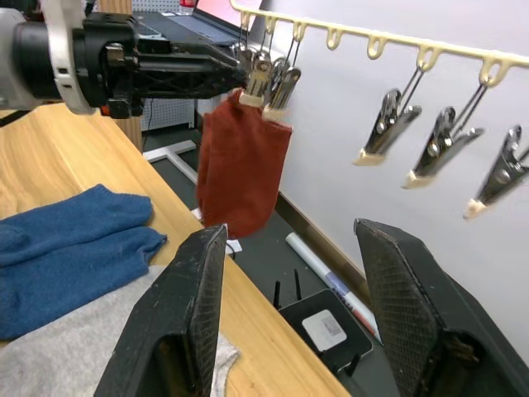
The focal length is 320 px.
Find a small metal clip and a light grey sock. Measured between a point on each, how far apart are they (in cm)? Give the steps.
Small metal clip: at (395, 117), depth: about 20.1 cm
Light grey sock: at (59, 360), depth: about 26.0 cm
Gap in the image plane: about 31.1 cm
Depth gap = 26.0 - 20.1 = 5.9 cm
Straight-line distance = sqrt(gap in the image plane^2 + depth gap^2) = sqrt(31.1^2 + 5.9^2) = 31.7 cm
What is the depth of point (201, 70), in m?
0.21
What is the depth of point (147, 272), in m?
0.33
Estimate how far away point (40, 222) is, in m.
0.36
